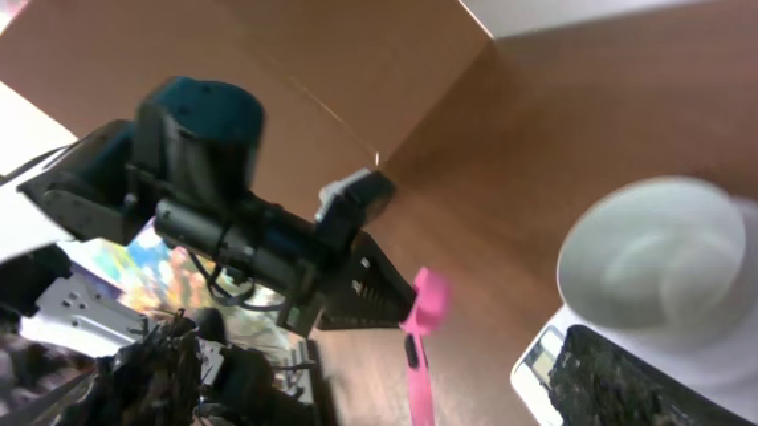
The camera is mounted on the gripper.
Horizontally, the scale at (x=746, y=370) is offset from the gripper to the right.
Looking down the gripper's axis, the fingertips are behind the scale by 11 centimeters.
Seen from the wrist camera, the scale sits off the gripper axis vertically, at 12 centimeters down.
